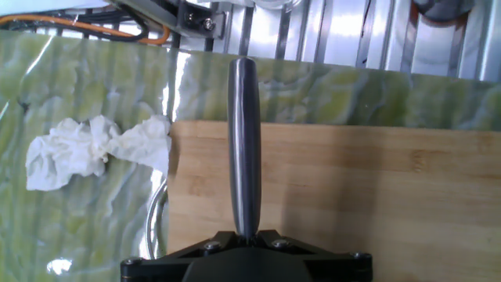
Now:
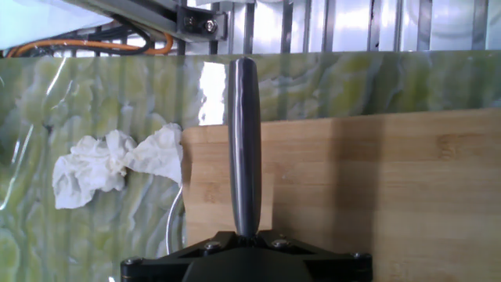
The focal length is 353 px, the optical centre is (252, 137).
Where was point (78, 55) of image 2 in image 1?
[64, 34]
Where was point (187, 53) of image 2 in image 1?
[182, 47]
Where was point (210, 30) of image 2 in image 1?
[208, 27]
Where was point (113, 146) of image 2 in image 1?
[96, 131]
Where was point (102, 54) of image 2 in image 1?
[91, 37]
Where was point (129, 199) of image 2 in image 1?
[108, 185]
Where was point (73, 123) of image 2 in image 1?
[54, 104]
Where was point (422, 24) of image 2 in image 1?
[406, 48]
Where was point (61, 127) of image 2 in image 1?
[40, 106]
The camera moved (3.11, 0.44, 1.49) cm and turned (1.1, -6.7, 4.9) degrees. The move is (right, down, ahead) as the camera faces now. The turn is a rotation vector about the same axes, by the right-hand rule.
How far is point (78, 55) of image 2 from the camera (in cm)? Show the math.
Match in image 1: (64, 34)
Lens distortion: small
Corrected for the turn = (64, 34) rotated by (-1.1, 6.7, -4.9) degrees = (108, 60)
Disparity in x = 108 - 78 = 30 px
Pixels from centre = 108 - 252 = -144 px
Depth = (focal length × move right - pixels from centre × move ahead) / disparity = (353 × 3.11 - (-144) × 1.49) / 30 = (1097.83 - (-214.56)) / 30 = 1312.39 / 30 = 43.7 cm
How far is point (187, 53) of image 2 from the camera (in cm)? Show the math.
Match in image 1: (182, 47)
Lens distortion: small
Corrected for the turn = (182, 47) rotated by (-1.1, 6.7, -4.9) degrees = (217, 60)
Disparity in x = 217 - 187 = 30 px
Pixels from centre = 217 - 252 = -35 px
Depth = (focal length × move right - pixels from centre × move ahead) / disparity = (353 × 3.11 - (-35) × 1.49) / 30 = (1097.83 - (-52.15)) / 30 = 1149.98 / 30 = 38.3 cm
